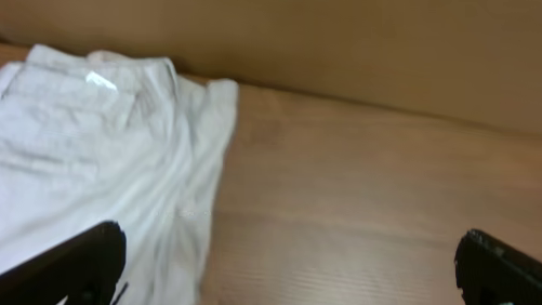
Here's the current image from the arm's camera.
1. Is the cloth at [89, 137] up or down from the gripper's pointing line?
Down.
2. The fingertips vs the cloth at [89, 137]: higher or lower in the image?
Lower.
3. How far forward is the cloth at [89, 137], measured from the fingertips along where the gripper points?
Approx. 0.259 m.
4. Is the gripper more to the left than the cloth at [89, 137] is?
No
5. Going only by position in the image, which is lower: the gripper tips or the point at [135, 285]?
The point at [135, 285].
